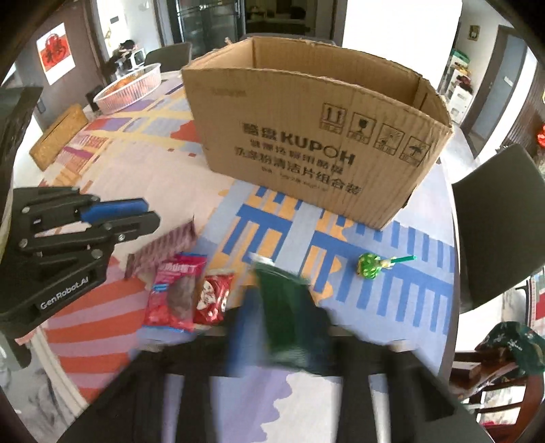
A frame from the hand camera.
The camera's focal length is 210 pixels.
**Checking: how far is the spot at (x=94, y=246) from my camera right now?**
3.2 inches.

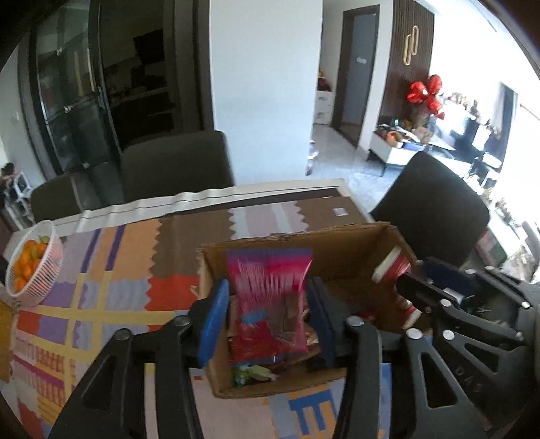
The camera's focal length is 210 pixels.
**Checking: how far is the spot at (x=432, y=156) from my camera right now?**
20.2 inches.

